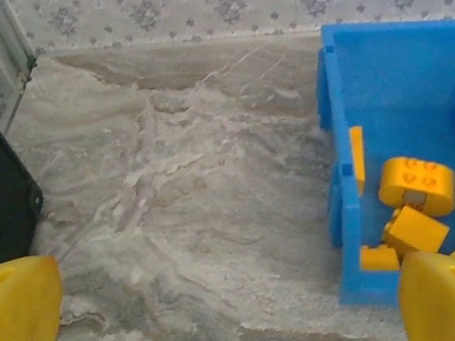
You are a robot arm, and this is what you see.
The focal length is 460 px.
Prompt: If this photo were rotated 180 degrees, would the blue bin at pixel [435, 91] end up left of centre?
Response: Yes.

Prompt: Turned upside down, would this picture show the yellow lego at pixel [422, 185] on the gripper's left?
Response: Yes.

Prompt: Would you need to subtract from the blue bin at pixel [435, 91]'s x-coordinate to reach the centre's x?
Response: Yes.

